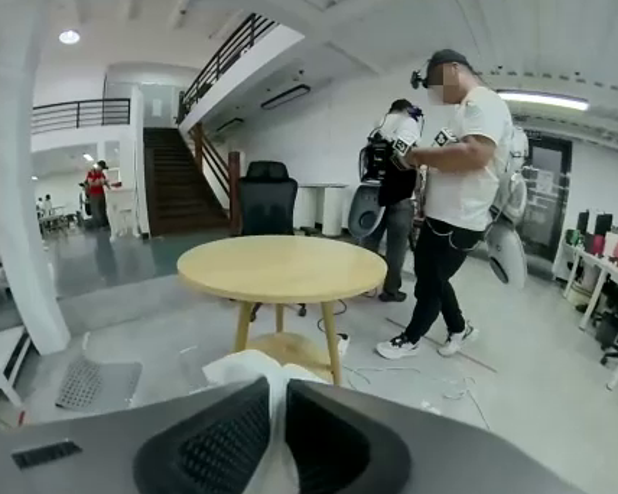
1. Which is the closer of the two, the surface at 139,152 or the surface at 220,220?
The surface at 139,152
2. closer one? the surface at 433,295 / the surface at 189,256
The surface at 189,256
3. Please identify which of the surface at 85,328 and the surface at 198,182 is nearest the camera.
The surface at 85,328
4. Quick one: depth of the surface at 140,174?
2.6 m
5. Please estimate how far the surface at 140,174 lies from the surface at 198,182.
1.8 m
